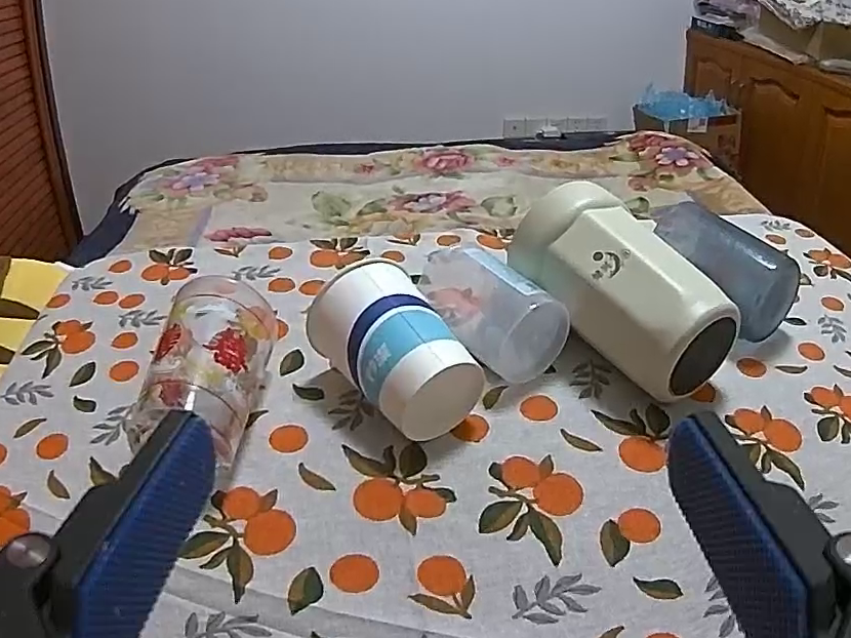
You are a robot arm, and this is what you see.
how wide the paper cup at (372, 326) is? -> Looks like 2.2 inches.
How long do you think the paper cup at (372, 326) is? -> I'd guess 4.0 inches.
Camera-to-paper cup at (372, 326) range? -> The depth is 12.4 inches.
